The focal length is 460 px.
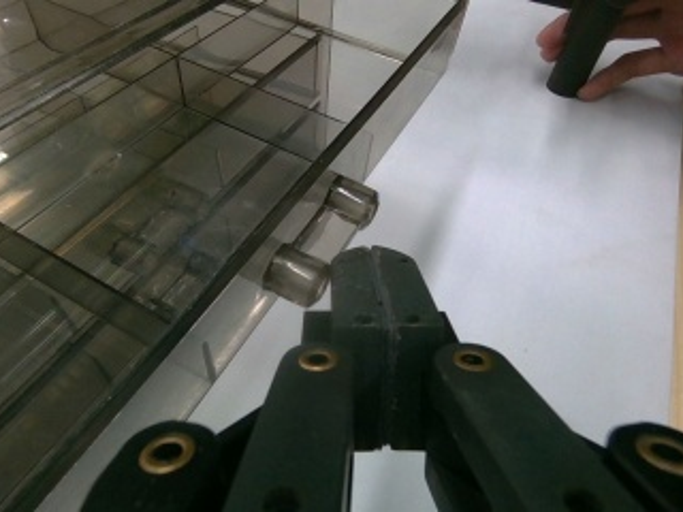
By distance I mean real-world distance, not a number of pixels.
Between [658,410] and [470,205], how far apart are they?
0.117m

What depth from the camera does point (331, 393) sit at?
0.065 metres

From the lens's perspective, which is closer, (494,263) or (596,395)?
(596,395)

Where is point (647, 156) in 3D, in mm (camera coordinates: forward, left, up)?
(283, -183, 59)

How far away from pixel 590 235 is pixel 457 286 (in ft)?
0.269

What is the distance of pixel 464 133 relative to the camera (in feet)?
0.912

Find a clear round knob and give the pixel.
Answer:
(297, 276)

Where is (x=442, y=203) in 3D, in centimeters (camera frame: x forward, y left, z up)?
(23.8, -5.1, 2.7)

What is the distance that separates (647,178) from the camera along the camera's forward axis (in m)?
0.270

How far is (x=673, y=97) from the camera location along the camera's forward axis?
33.2 cm

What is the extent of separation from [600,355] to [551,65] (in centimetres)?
24.1

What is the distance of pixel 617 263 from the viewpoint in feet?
0.738

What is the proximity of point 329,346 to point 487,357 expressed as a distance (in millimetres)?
25

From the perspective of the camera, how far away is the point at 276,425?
0.059 meters

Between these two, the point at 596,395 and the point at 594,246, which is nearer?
the point at 596,395

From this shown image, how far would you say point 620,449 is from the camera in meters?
0.057

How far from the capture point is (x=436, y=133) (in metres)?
0.275

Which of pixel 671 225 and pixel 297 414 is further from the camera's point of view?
pixel 671 225
